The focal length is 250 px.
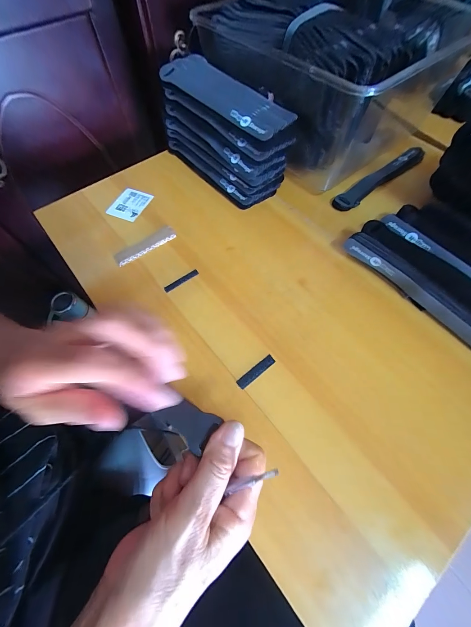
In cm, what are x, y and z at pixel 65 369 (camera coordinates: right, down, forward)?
(-8.7, 2.9, 13.0)

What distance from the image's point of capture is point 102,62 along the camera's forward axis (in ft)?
1.317

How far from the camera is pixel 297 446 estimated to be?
237 mm

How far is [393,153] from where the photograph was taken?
1.388 ft

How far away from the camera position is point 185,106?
359mm

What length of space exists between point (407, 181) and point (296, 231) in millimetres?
220

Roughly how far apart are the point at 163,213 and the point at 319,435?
13.73 inches

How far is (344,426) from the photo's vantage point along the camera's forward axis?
24.7 centimetres

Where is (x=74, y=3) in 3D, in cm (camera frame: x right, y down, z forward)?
(-21.0, -40.6, 33.3)

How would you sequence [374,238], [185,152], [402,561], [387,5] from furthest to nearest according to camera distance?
[387,5] → [185,152] → [374,238] → [402,561]

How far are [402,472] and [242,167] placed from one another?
38.2 cm

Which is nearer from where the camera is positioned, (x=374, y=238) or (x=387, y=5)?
(x=374, y=238)

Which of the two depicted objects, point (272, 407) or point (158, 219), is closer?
point (272, 407)

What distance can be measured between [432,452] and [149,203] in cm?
45.4

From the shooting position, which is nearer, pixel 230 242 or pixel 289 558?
pixel 289 558

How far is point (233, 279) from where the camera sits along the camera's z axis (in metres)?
0.324

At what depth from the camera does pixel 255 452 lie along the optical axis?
184mm

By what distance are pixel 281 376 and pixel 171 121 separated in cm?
41.2

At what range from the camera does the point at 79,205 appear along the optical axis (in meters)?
0.383

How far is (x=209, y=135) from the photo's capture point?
0.351 m

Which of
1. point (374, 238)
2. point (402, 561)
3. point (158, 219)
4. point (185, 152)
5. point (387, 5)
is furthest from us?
point (387, 5)

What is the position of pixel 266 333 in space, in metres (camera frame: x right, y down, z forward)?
(0.036, 0.023, 0.290)

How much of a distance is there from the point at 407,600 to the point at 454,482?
98mm
